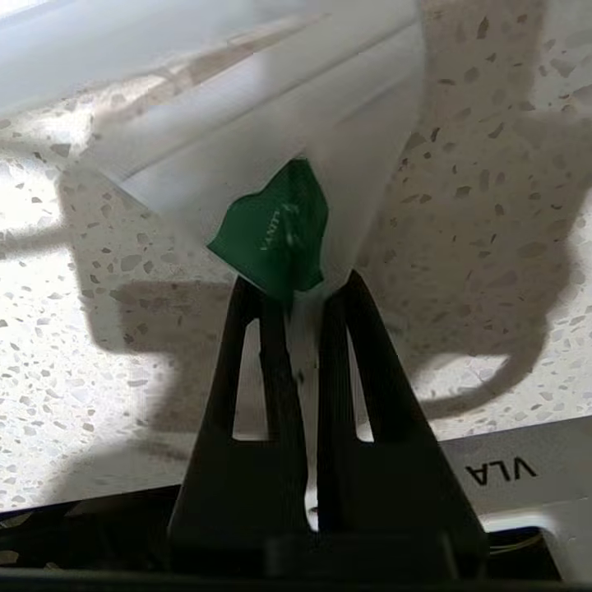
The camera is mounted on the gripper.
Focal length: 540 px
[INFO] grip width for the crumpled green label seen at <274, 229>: 23 mm
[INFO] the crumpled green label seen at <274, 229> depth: 109 mm
